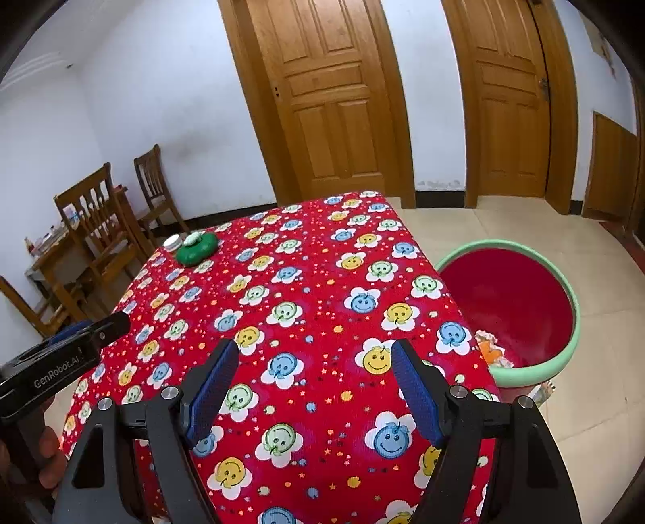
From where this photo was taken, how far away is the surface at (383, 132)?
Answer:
1.43 metres
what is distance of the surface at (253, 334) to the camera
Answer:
0.26 metres
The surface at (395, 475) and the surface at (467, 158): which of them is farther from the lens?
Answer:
the surface at (467, 158)
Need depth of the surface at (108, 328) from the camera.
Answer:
0.12 metres
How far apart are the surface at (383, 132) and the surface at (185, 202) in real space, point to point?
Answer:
1.74 metres
